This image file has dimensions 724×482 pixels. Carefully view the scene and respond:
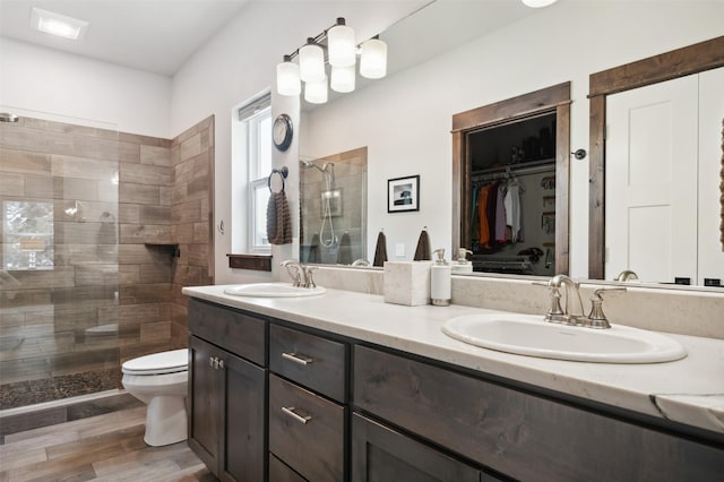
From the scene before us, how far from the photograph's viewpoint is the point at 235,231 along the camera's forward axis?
2.87 meters

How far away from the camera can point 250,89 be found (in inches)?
105

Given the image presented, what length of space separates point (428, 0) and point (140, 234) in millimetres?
3094

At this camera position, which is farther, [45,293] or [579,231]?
[45,293]

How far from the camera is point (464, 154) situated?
1506 millimetres

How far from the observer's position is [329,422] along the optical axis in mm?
1138

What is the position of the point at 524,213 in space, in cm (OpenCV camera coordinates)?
(52, -9, 134)

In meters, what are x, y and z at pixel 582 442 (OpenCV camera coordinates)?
(0.35, 0.32, 0.65)

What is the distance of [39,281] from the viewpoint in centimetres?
298

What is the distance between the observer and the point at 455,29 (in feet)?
5.08

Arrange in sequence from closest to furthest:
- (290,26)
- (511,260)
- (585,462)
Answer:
1. (585,462)
2. (511,260)
3. (290,26)

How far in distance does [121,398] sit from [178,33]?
8.69 ft

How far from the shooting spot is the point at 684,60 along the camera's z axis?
40.6 inches

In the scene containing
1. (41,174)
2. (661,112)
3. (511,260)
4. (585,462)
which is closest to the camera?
(585,462)

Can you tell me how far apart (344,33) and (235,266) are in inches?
63.4

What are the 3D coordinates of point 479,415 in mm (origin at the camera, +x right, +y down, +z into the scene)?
(223, 333, 792)

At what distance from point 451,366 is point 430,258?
763mm

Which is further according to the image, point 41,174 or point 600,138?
point 41,174

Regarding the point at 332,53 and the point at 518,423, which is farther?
the point at 332,53

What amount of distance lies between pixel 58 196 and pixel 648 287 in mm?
3572

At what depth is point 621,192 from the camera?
1.14 m

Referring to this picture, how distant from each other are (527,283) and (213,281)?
2425 mm

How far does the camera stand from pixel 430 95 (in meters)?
1.63
